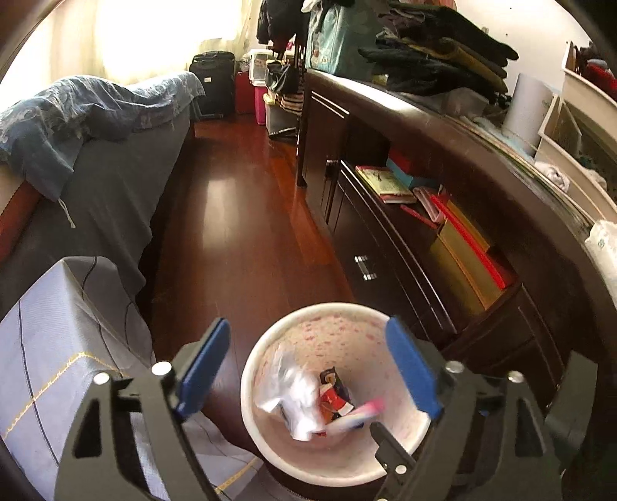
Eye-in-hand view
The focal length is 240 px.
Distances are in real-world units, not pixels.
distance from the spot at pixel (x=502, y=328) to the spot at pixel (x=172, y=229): 44.9 in
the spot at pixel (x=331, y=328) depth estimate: 12.6 in
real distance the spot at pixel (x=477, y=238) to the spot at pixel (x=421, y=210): 9.5 in
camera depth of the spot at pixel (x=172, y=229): 36.4 in
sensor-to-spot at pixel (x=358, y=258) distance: 26.3 in
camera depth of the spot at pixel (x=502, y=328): 9.8 in
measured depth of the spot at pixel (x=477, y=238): 14.1 in
